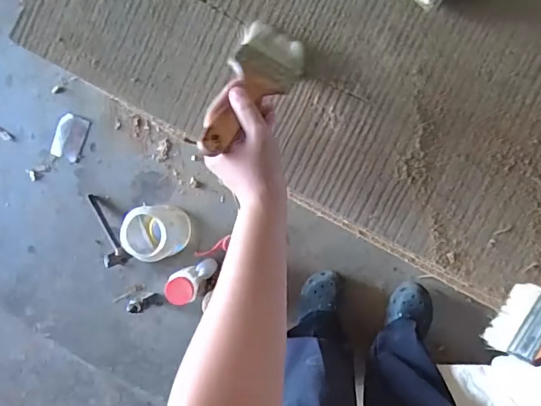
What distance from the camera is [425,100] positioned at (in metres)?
0.51

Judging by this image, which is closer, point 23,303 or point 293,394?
point 293,394

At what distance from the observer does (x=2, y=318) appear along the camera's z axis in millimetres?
1180

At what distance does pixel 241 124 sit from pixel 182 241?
71.3 centimetres

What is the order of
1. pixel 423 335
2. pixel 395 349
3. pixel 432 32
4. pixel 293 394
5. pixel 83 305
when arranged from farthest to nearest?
1. pixel 83 305
2. pixel 423 335
3. pixel 395 349
4. pixel 293 394
5. pixel 432 32

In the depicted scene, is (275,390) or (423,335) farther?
(423,335)

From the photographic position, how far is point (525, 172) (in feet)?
1.65

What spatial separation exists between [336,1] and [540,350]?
0.41 m

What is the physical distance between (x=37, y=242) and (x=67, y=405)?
432mm

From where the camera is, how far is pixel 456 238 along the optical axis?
1.686 ft

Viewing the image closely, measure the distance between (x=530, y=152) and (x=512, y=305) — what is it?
0.17 metres

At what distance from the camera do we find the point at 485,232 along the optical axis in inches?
20.12

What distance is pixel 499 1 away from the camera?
1.633 ft

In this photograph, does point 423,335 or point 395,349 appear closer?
point 395,349

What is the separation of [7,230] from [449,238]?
106.8cm

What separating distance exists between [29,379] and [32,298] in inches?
9.12

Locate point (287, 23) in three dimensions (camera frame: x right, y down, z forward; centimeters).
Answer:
(1.9, -20.0, 51.7)

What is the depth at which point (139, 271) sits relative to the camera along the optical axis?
1.17 meters

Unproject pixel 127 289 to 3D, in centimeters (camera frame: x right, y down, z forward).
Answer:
(-35.9, 21.8, 116.9)

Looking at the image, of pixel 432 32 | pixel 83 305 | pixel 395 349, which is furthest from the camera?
pixel 83 305

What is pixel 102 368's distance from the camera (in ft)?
3.94

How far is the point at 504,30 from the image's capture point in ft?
1.63

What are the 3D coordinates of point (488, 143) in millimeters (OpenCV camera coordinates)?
(238, -65, 506)
